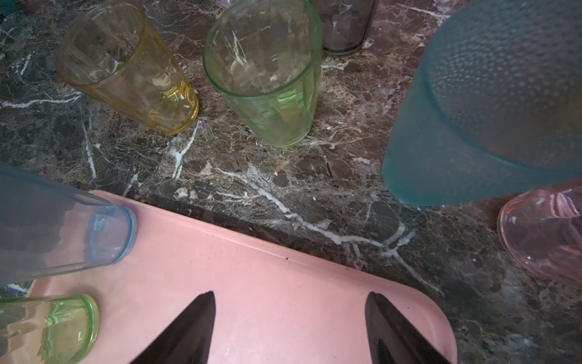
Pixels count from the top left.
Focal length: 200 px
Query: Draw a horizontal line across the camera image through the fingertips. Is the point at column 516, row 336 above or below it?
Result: Below
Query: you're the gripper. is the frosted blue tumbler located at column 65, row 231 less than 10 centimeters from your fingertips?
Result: No
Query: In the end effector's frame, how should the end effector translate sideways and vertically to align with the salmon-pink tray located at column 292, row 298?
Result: 0.5 centimeters to the right; 7.1 centimeters down
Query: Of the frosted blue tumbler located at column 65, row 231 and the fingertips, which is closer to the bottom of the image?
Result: The fingertips
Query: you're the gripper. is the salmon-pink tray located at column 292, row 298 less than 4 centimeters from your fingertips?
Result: No
